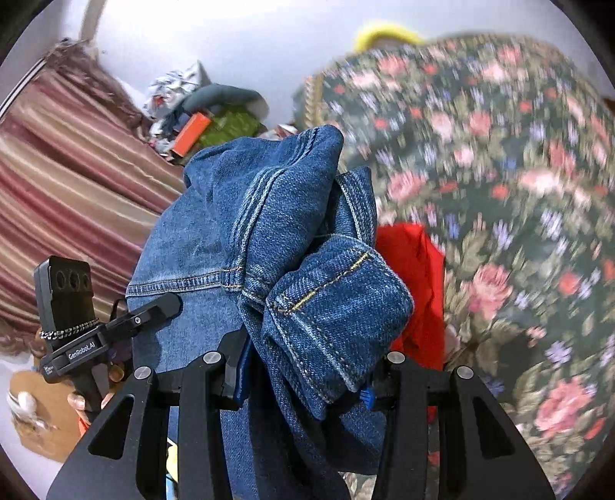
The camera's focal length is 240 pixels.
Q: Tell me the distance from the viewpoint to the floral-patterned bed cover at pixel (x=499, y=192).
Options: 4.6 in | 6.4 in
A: 6.4 in
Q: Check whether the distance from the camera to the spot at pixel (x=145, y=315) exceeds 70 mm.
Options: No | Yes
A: Yes
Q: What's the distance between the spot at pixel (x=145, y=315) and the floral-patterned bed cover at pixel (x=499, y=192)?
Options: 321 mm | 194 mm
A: 321 mm
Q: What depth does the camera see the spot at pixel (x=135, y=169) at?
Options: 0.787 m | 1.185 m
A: 1.185 m
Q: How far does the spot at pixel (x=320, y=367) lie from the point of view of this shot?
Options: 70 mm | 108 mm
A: 70 mm
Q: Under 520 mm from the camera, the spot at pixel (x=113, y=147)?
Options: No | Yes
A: No
